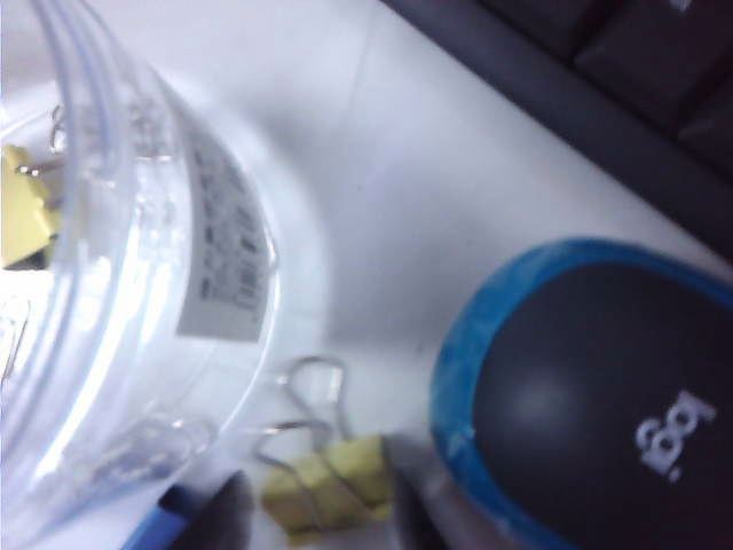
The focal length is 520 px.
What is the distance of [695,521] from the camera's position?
0.071 metres

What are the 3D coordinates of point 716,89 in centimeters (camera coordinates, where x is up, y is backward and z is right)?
(3.4, -9.5, 6.3)

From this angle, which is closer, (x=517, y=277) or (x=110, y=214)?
(x=110, y=214)

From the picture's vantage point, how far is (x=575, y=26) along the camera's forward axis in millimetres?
102

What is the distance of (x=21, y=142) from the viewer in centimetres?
13.2

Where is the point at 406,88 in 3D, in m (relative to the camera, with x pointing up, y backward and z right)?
(0.044, -0.126, 0.008)

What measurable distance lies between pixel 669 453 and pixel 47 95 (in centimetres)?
15.8

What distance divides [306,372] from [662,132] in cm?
8.8

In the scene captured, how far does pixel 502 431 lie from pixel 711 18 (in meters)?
0.084

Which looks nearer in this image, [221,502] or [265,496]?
[221,502]

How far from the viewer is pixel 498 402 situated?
8.4 centimetres

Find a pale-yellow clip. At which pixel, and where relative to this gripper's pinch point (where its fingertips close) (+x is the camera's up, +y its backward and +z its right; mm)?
(326, 482), offset (-7, -14, -1)

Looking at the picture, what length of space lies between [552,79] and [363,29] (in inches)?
1.97

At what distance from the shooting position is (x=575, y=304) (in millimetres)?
84

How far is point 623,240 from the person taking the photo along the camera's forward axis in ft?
0.372

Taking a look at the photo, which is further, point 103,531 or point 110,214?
point 103,531

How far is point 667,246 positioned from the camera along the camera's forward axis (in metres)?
0.111

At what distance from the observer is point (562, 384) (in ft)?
0.262
